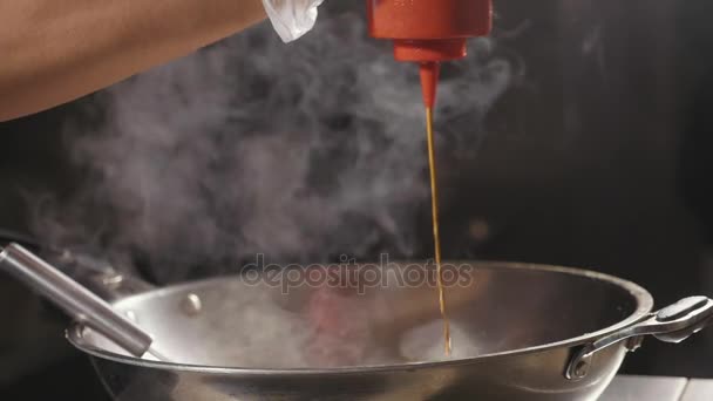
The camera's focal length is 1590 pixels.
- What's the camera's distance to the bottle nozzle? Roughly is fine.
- 878 mm
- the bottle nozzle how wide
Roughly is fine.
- 9 mm
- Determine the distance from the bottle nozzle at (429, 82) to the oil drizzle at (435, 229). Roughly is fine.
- 95 mm
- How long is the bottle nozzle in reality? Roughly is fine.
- 26 mm
